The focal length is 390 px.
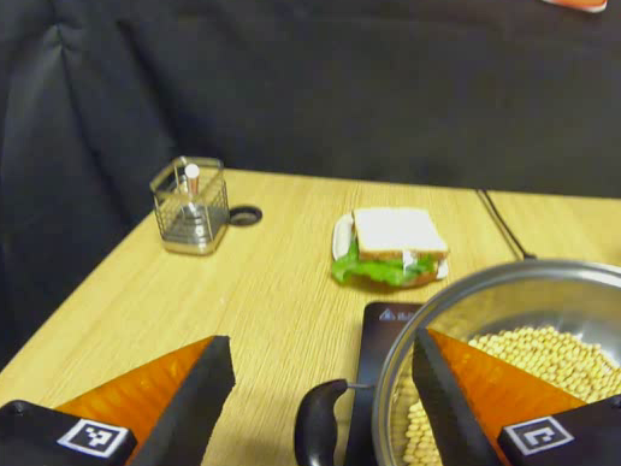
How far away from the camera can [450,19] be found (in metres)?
0.46

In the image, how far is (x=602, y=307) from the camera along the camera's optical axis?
284 millimetres

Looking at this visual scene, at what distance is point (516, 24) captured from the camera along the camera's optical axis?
1.448 ft

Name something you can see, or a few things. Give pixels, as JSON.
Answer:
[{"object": "wire mesh holder", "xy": [190, 205]}, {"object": "black induction cooktop", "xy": [385, 329]}, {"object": "plate", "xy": [342, 237]}]

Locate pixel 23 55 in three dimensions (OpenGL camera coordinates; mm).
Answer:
(-613, 386, -558)

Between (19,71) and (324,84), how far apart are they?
644 millimetres

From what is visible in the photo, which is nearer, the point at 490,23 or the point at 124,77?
the point at 490,23

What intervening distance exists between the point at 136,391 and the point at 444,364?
101 mm

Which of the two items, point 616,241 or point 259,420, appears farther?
point 616,241

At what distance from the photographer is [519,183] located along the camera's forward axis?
24.98 inches

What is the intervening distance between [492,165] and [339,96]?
30.6 cm

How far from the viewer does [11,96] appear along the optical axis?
0.57 meters

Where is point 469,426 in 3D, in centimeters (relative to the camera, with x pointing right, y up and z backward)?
(4.2, -6.1, -8.5)

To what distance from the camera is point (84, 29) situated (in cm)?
57.4

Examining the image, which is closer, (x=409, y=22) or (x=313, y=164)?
(x=409, y=22)

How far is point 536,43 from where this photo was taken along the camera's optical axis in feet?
1.49

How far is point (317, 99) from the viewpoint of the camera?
23.49 inches

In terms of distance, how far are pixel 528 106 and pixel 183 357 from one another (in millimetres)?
638
